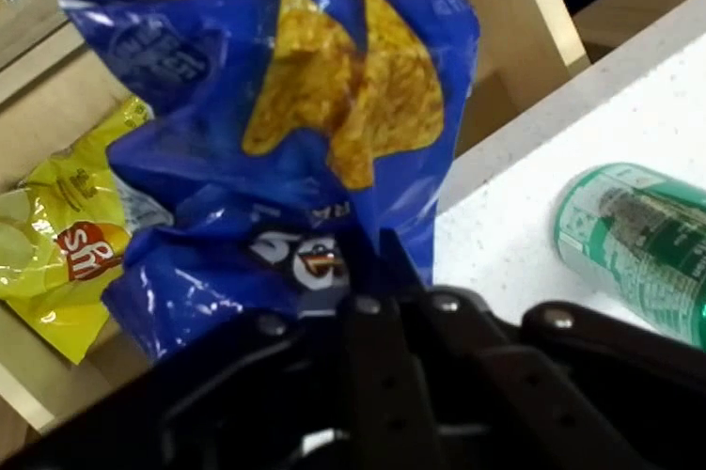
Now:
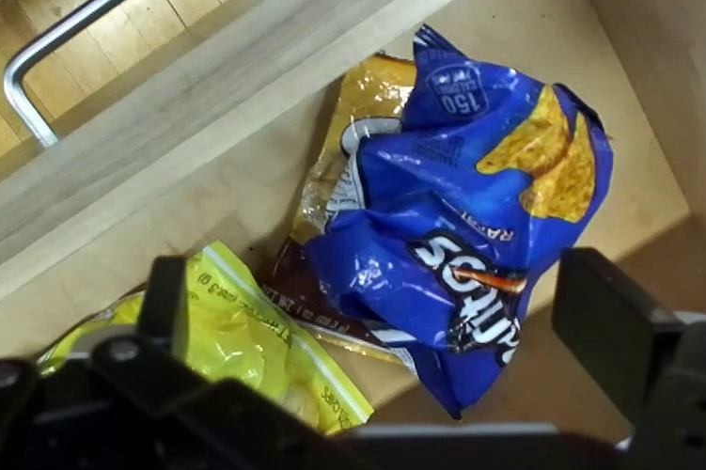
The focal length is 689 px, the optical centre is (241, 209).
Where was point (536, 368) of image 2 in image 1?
hidden
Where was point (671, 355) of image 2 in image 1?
on the gripper
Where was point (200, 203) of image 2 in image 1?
hidden
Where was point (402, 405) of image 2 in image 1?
hidden
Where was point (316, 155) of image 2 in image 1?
hidden
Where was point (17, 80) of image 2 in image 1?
out of view
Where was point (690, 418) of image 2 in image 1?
on the gripper
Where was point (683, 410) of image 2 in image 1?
on the gripper
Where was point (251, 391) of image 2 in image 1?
on the gripper
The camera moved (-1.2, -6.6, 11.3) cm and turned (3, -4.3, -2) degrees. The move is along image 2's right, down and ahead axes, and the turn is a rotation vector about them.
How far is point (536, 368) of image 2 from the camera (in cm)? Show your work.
Match in image 1: hidden, so can't triangulate
Estimated depth ≈ 34.3 cm
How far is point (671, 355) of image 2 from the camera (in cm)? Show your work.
Match in image 1: it moves with the camera, so can't triangulate
Estimated depth ≈ 11.8 cm
